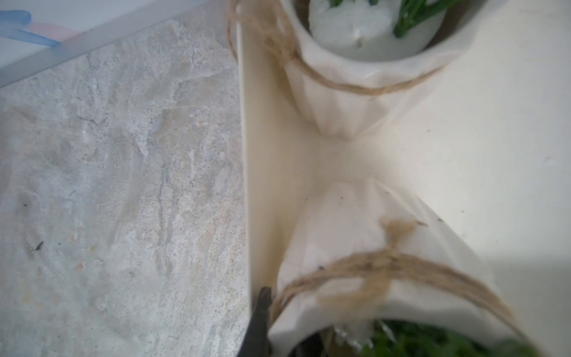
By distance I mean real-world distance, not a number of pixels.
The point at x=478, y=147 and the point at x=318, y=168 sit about 107 mm from each other.
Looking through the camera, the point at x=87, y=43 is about 210 mm away.
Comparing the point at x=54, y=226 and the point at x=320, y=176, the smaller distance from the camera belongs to the point at x=320, y=176.
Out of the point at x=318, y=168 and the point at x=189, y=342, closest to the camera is the point at x=318, y=168.
